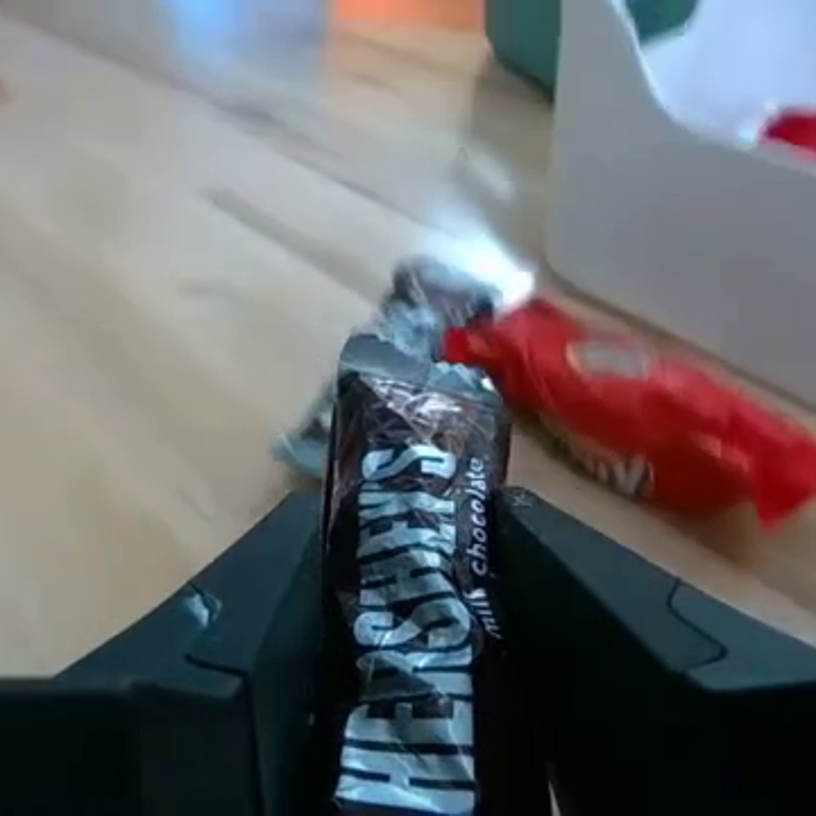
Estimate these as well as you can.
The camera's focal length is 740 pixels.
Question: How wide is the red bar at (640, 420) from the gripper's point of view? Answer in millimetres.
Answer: 30 mm

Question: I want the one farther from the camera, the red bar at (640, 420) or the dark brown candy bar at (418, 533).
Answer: the red bar

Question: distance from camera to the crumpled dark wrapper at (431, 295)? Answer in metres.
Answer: 0.198 m

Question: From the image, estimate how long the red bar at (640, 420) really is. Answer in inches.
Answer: 3.2 in

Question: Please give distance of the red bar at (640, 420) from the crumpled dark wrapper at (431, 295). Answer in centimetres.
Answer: 7.1 cm

